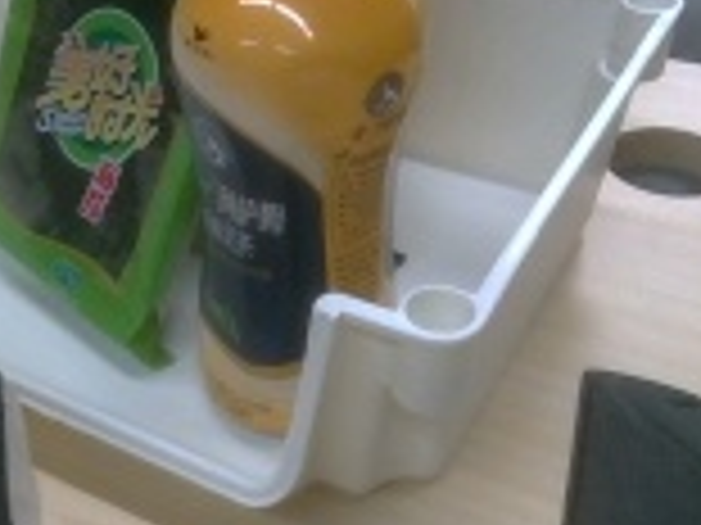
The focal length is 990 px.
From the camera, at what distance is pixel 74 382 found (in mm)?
309

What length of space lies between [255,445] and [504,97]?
0.17m

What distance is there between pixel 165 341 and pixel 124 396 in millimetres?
23

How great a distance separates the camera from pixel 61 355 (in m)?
0.32

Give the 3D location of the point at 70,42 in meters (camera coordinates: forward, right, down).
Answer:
(0.324, -0.093, -0.073)

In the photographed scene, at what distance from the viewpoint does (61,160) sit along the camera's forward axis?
0.33 m

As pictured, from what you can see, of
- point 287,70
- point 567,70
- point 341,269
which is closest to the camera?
point 287,70

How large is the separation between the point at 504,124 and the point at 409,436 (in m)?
0.17

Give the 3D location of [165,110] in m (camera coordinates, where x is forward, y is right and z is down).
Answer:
(0.300, -0.057, -0.046)

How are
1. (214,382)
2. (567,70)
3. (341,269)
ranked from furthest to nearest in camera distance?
1. (567,70)
2. (214,382)
3. (341,269)

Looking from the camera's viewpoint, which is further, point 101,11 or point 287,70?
point 101,11

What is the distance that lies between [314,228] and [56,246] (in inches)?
4.67

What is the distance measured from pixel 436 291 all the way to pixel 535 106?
171 millimetres

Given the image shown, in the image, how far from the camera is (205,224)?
0.852 feet

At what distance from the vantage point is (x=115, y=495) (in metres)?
0.28

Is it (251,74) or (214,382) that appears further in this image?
(214,382)

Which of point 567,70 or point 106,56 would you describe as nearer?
point 106,56

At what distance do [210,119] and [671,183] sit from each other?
263mm

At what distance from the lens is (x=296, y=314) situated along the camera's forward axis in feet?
0.85

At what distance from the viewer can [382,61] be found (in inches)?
8.72

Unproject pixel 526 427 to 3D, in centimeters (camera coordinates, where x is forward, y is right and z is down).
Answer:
(30.5, 5.2, 5.0)

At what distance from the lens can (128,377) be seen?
311mm

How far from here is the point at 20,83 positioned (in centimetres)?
33.7
